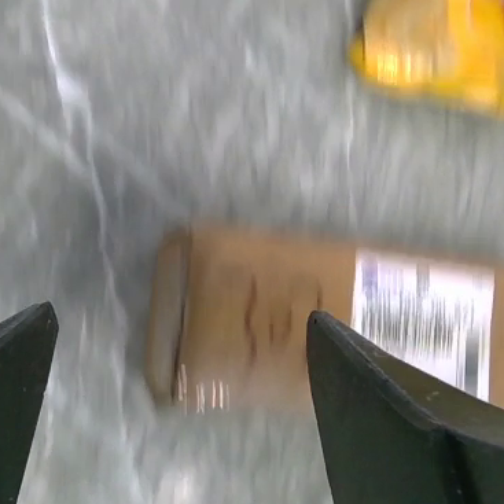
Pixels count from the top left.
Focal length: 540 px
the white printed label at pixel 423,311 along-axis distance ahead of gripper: 5.3 centimetres
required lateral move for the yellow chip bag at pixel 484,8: right
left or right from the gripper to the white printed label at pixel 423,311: right
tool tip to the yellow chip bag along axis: 23.3 centimetres
